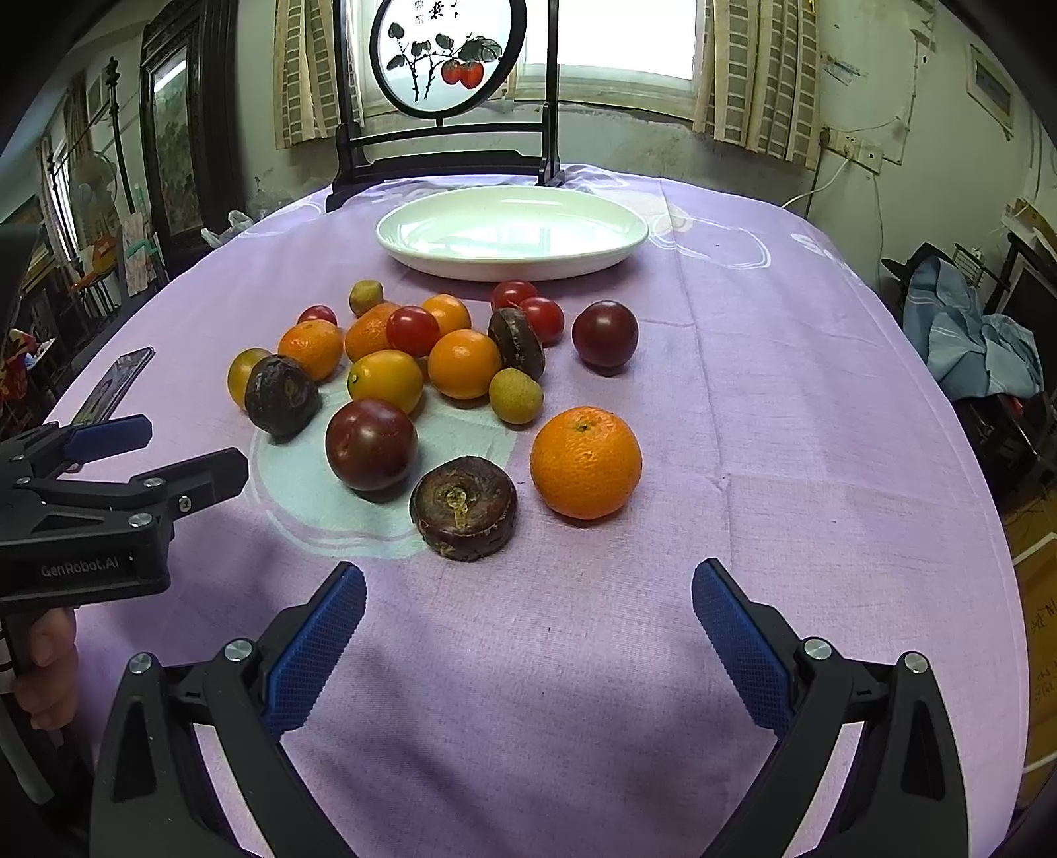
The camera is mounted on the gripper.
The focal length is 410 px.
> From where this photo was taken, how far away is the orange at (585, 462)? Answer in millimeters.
149 millimeters
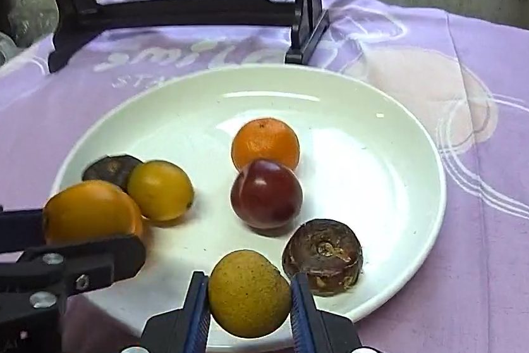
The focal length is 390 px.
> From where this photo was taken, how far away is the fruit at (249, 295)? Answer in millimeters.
107 millimeters
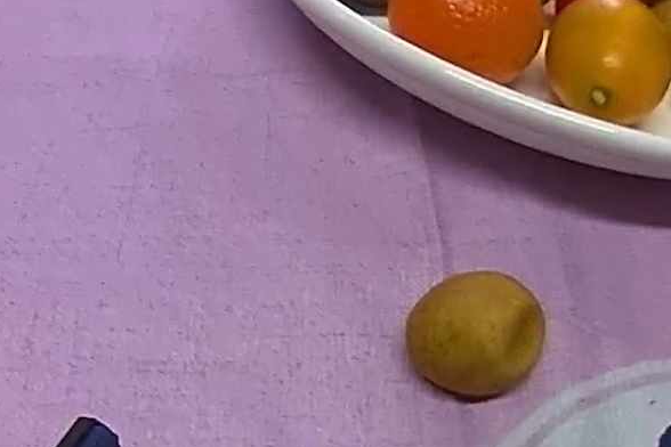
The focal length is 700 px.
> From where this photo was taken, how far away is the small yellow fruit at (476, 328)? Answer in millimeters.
139 millimeters
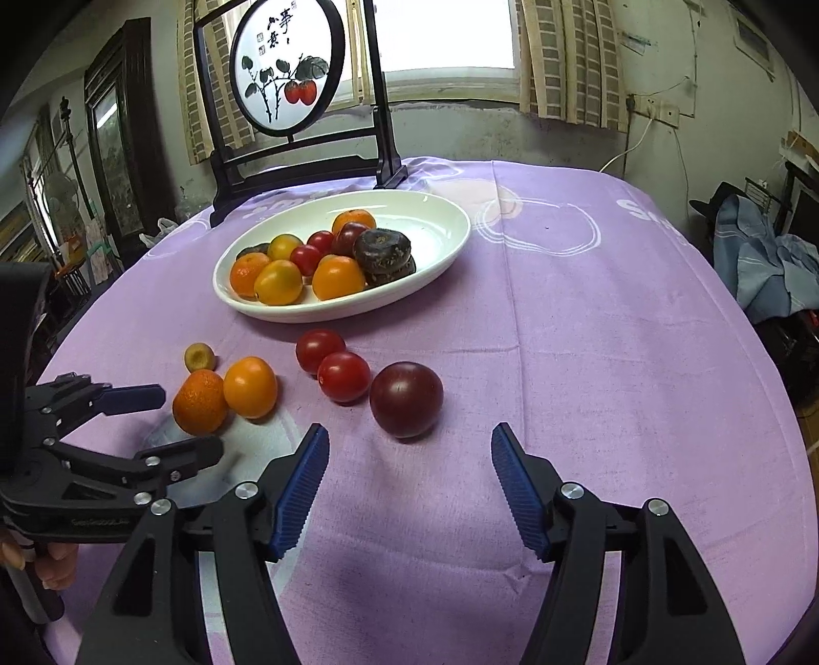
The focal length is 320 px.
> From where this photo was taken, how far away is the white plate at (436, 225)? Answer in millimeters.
320 millimeters
